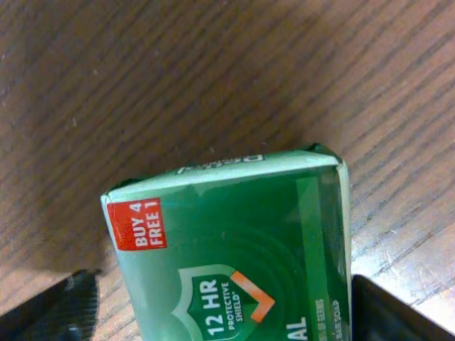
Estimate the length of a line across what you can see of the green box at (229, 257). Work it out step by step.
True span ≈ 5.1 cm
Edges: (119, 262), (349, 252)
Span in pixels = √((349 - 119)² + (262 - 252)²) = 230 px
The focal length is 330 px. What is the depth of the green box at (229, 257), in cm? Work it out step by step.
Distance from the camera = focal length · true span / span in pixels = 330 · 5.1 / 230 = 7.3 cm
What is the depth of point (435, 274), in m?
0.100
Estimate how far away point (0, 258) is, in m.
0.106
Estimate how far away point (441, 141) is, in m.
0.091
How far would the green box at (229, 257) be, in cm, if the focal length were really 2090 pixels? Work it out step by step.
Distance from the camera = focal length · true span / span in pixels = 2090 · 5.1 / 230 = 46.3 cm
